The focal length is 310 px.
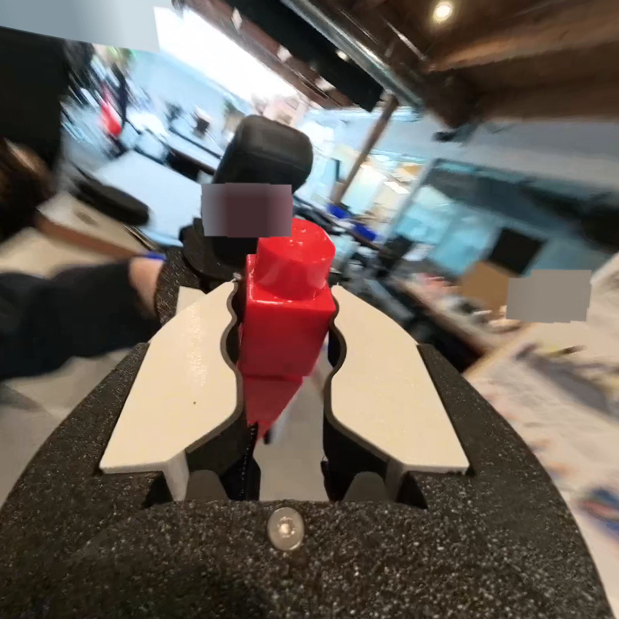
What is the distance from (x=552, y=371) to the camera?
1.233 ft

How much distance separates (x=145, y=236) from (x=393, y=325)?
0.75 meters

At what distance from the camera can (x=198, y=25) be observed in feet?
15.33

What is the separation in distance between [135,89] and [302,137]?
547.3cm

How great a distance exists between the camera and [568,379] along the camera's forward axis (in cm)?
36.5

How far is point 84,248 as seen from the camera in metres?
0.61

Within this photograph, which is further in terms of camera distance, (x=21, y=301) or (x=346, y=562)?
(x=21, y=301)

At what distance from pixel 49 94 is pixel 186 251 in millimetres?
1453

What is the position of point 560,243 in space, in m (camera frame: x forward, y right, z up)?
(3.919, 2.913, 0.772)

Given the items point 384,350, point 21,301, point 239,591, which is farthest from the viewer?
point 21,301

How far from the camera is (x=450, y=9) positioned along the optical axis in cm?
388.5

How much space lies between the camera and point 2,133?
3.320ft

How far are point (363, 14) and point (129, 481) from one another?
5741mm

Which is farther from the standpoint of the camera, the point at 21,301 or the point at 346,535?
the point at 21,301

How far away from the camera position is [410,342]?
95mm

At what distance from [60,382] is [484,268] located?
7.047ft

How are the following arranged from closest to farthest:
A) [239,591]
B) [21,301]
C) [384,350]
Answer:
[239,591] → [384,350] → [21,301]

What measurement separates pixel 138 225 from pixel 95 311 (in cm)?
61.0

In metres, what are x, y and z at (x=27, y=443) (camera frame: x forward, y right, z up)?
(0.275, -0.267, -0.127)

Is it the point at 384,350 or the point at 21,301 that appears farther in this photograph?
the point at 21,301

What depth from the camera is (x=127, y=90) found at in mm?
2705

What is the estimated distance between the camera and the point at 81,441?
61 millimetres

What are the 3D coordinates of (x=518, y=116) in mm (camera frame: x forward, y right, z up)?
(4587, 2856, 2651)
